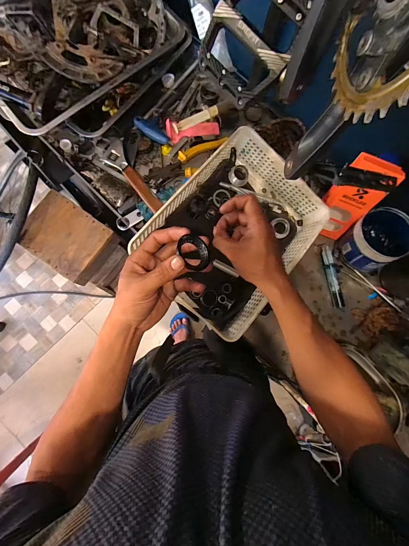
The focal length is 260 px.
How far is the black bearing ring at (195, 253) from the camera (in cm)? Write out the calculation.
Edges: (193, 234), (193, 271)
Actual size across the line of sight ≈ 4.8 cm
Size in the image = 271 - 234 = 37 px
Depth = focal length * actual size / size in the image = 260 * 4.8 / 37 = 33.7 cm
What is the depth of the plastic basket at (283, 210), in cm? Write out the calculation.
Edges: (302, 180), (179, 305)
Actual size across the line of sight ≈ 34.1 cm
Size in the image = sqrt((302 - 179)^2 + (305 - 180)^2) = 175 px
Depth = focal length * actual size / size in the image = 260 * 34.1 / 175 = 50.7 cm
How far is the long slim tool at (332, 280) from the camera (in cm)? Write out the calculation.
Edges: (324, 245), (341, 309)
Actual size across the line of sight ≈ 14.7 cm
Size in the image = sqrt((341 - 324)^2 + (309 - 245)^2) = 66 px
Depth = focal length * actual size / size in the image = 260 * 14.7 / 66 = 57.9 cm
